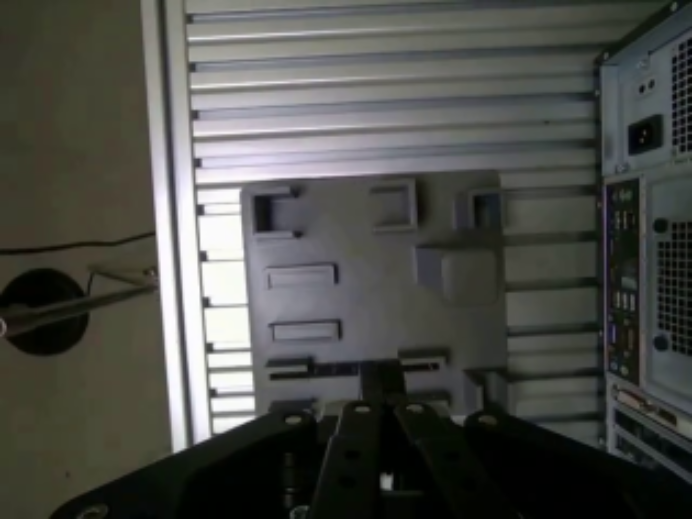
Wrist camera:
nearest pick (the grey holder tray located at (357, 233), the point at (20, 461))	The grey holder tray located at (357, 233).
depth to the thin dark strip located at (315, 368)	35.7 centimeters.
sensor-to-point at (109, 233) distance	113.0 centimeters.
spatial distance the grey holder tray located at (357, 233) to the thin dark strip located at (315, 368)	11.8 centimeters.
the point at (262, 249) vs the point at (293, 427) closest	The point at (293, 427).
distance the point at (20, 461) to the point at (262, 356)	125.3 centimeters.
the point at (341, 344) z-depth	35.8 centimeters.
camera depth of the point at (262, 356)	35.8 centimeters.
